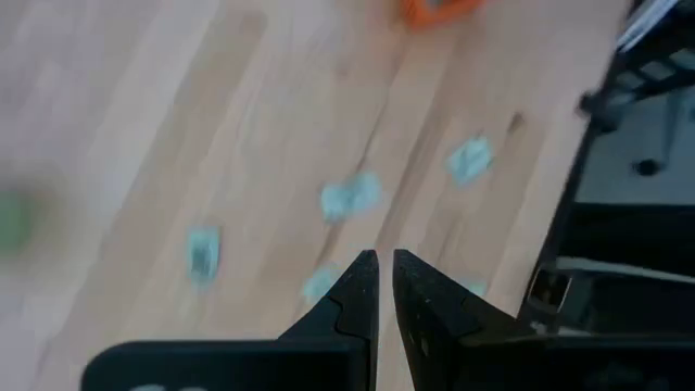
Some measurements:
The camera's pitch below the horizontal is 79 deg.
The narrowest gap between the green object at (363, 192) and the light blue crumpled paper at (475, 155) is 7.8 cm.
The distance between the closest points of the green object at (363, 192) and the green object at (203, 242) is 10.1 cm.
